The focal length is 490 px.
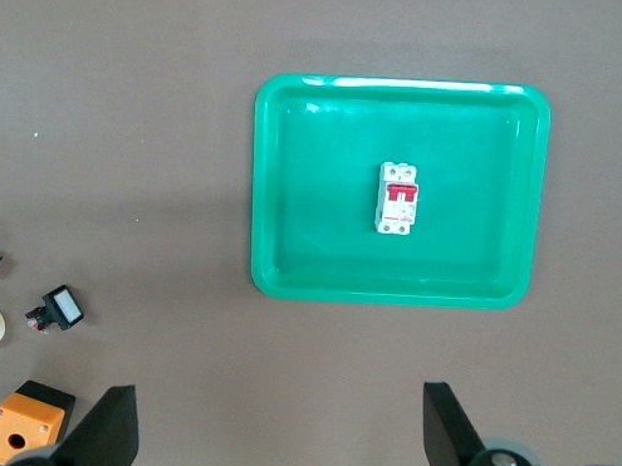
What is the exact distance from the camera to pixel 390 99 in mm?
559

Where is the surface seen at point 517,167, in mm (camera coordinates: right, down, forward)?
(243, -77, 570)

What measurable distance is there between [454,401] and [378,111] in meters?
0.471

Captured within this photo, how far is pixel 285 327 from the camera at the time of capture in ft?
2.062

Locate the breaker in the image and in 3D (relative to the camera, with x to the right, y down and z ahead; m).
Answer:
(398,197), at (0.094, -0.038, 0.523)

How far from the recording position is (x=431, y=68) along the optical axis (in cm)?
55.3

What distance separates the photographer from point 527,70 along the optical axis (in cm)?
55.0

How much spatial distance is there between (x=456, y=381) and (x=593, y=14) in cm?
47.0

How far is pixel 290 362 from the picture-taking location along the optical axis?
25.15 inches

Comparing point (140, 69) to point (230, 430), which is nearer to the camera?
point (140, 69)

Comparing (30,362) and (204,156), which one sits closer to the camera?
(204,156)

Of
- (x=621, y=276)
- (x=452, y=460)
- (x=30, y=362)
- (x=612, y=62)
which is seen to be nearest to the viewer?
(x=452, y=460)

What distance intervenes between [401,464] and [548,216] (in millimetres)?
381

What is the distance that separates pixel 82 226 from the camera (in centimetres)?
60.8

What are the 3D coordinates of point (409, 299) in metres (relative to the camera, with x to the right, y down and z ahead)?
(0.118, 0.080, 0.588)

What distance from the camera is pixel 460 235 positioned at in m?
0.595

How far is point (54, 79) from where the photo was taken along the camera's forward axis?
0.569 m

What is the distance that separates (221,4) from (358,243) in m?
0.322
